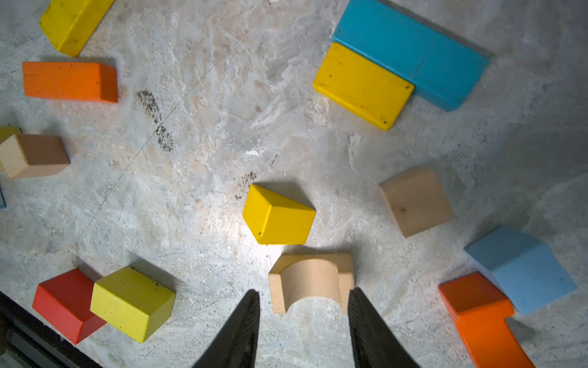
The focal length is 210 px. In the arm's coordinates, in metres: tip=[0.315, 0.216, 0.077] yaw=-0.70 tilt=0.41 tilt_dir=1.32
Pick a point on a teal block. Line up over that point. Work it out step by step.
Teal block: pixel (513, 258)
Where the gripper would land: (315, 240)
Offset right in the picture: about 0.116 m
Offset up in the picture: about 0.008 m, after correcting for the viewing angle (in raw pixels, the point is below the landing spot)
Picture right, in the arm's axes = (cos(yaw), sin(yaw)) = (cos(-0.70), sin(-0.70)) = (0.765, -0.644)
Picture up, in the arm's axes = (-sin(yaw), cos(yaw)) = (0.644, 0.765)
Move = offset right * picture right + offset up * picture up = 0.116 * (0.765, -0.644) + 0.008 * (0.644, 0.765) = (0.094, -0.069) m
New position = tip + move = (0.315, 0.216) + (0.094, -0.069) = (0.409, 0.147) m
Length of the move = sqrt(0.094^2 + (-0.069)^2) = 0.117 m
Lined up before the move (within 0.02 m)? 0.117 >= 0.02, so no
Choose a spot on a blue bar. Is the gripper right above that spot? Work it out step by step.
Blue bar: pixel (444, 68)
Where the gripper would land: (315, 240)
Offset right in the picture: about 0.078 m
Offset up in the picture: about 0.113 m
Picture right, in the arm's axes = (cos(yaw), sin(yaw)) = (cos(-0.70), sin(-0.70)) = (0.765, -0.644)
Picture up, in the arm's axes = (-sin(yaw), cos(yaw)) = (0.644, 0.765)
Move = offset right * picture right + offset up * picture up = 0.078 * (0.765, -0.644) + 0.113 * (0.644, 0.765) = (0.132, 0.036) m
New position = tip + move = (0.315, 0.216) + (0.132, 0.036) = (0.447, 0.252) m
Length of the move = sqrt(0.132^2 + 0.036^2) = 0.137 m
Lined up (within 0.02 m)? 0.137 >= 0.02, so no
